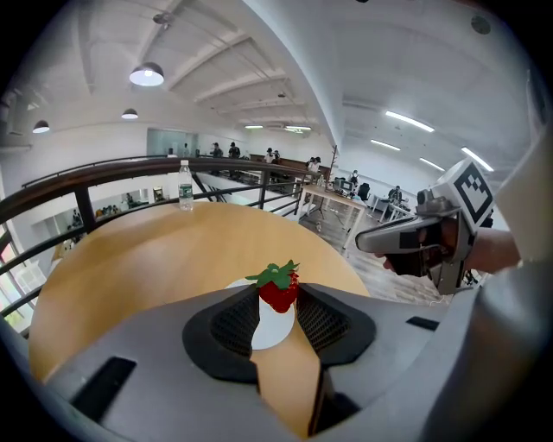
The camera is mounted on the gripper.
Not the pixel distance, the real one: how far is the spot at (x=182, y=255) from the strawberry @ (x=280, y=289), in mm?
~353 millimetres.
For this image, determine the depth of the plate @ (x=274, y=324). Give it in mm.
~215 millimetres.
camera to the spot at (x=288, y=239) distance pls
Give it in mm.
~510 millimetres.
How much farther into the scene does the spot at (x=353, y=150) lie than the spot at (x=187, y=275), in mm?
~5068 millimetres.
